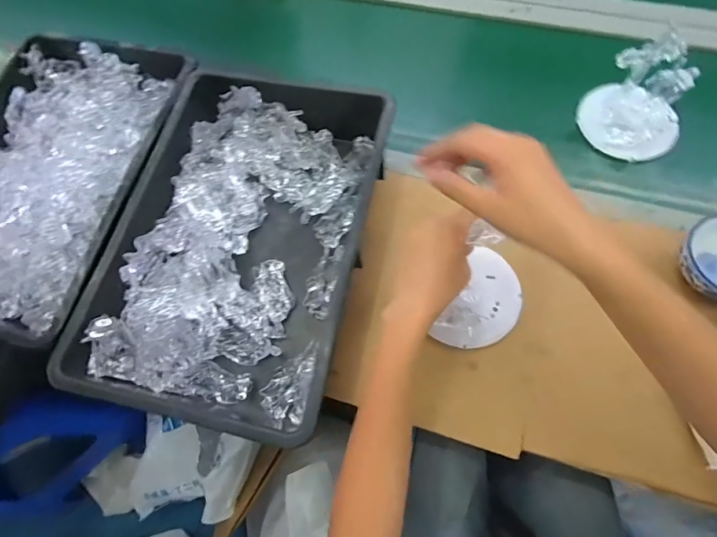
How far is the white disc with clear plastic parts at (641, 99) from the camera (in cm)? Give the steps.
Endpoints: (685, 43), (599, 151)
Real size: about 18.6 cm
Size in pixels = sqrt((685 - 599)^2 + (151 - 43)^2) = 138 px
Focal length: about 400 px
Distance = focal length * real size / size in pixels = 400 * 18.6 / 138 = 53.9 cm
